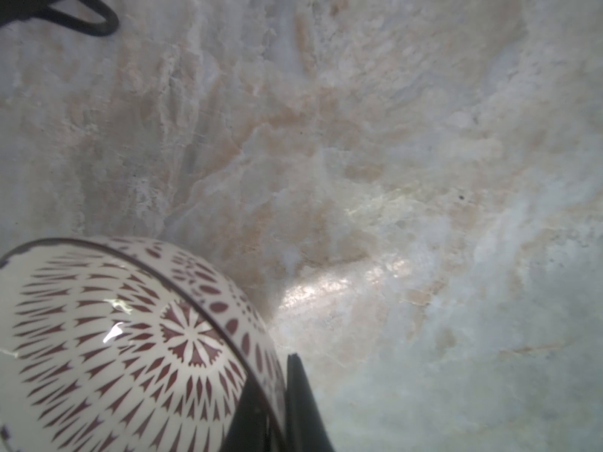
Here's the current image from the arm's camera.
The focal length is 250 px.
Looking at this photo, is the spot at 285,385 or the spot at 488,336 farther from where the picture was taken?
spot at 488,336

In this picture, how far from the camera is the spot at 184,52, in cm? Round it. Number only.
10

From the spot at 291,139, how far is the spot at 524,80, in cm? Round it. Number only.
9

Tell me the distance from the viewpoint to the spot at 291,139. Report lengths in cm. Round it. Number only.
11

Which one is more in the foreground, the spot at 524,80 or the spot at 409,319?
spot at 524,80

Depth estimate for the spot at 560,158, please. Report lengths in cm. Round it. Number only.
12

